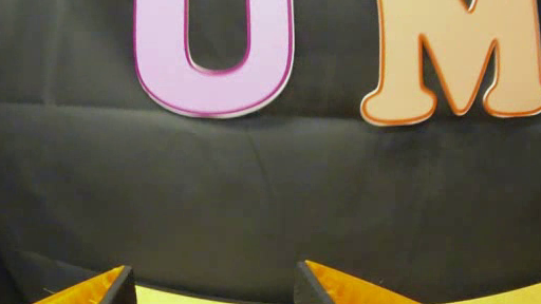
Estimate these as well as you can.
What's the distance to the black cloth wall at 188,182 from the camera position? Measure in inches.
18.6 in
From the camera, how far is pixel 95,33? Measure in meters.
0.471 m
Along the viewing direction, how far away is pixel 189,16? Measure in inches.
17.5 in
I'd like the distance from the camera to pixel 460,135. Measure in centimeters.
42.9 cm
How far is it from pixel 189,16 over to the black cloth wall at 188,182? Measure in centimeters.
27.9 cm
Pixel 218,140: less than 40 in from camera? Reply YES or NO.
YES
